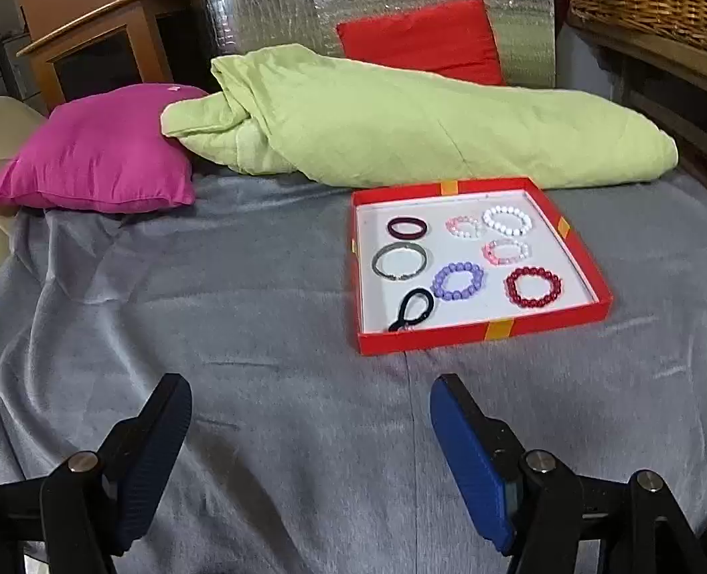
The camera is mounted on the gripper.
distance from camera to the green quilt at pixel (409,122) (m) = 0.558
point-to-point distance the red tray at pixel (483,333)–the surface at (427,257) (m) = 0.133
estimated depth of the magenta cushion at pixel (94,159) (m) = 0.567
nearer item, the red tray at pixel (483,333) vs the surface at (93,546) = surface at (93,546)
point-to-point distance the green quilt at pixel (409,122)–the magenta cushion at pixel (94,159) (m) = 0.517
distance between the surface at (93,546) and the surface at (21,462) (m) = 0.447
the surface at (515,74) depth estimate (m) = 1.004
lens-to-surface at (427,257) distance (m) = 0.480
